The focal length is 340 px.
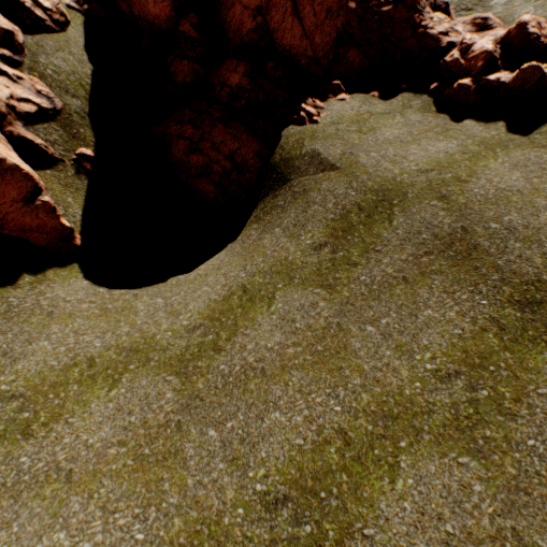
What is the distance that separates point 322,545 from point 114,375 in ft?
13.3

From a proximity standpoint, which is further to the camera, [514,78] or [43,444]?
[514,78]

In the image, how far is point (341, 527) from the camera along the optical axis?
14.4ft

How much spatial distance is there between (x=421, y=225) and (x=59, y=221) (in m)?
7.80

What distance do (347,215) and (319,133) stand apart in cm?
323

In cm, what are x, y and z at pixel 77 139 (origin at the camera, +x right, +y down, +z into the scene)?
(-527, -365, 908)

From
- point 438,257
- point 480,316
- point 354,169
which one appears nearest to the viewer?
point 480,316

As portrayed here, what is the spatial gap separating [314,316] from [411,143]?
5512 mm

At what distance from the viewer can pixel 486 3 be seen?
88.8ft

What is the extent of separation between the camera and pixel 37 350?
6.46 metres

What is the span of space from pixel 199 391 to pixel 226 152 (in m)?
6.38

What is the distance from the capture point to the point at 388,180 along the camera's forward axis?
7520 mm

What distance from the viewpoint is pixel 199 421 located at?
18.1 ft

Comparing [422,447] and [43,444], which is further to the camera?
[43,444]

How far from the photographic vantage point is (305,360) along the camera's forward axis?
18.9ft

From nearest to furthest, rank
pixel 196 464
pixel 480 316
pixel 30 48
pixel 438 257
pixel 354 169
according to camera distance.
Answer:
1. pixel 196 464
2. pixel 480 316
3. pixel 438 257
4. pixel 354 169
5. pixel 30 48

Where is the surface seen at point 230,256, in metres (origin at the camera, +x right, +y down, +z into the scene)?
(-1.02, -0.44, 8.23)

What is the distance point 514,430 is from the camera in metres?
4.70

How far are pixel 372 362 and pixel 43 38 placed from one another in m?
12.3

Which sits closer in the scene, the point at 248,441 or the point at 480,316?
the point at 248,441

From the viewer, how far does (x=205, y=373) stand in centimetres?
602

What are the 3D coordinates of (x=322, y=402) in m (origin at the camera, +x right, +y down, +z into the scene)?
(0.75, 1.92, 5.32)

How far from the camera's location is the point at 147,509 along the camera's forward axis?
15.8 ft
